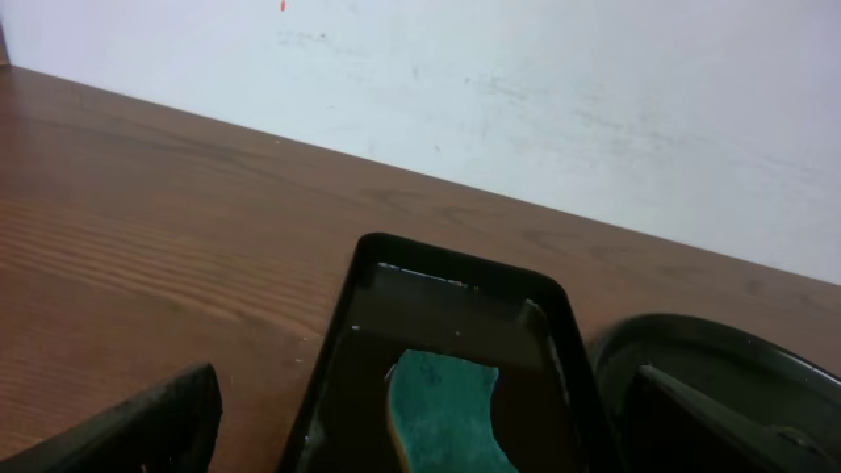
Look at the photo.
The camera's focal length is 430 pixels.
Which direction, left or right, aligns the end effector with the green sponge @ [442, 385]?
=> right
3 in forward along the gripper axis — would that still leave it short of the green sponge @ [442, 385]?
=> yes
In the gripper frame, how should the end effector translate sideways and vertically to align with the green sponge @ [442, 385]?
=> 0.4 in to the right; 5.0 in down
